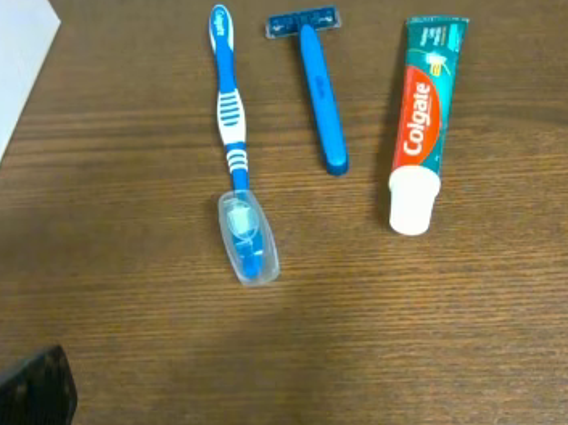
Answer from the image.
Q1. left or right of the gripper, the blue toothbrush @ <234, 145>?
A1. left

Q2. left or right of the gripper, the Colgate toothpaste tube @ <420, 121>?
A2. right

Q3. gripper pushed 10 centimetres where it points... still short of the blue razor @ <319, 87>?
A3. yes

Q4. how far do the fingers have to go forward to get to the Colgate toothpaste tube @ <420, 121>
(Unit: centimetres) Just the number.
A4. 15.4

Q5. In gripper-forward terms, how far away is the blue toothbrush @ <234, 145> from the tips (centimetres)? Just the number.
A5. 16.3

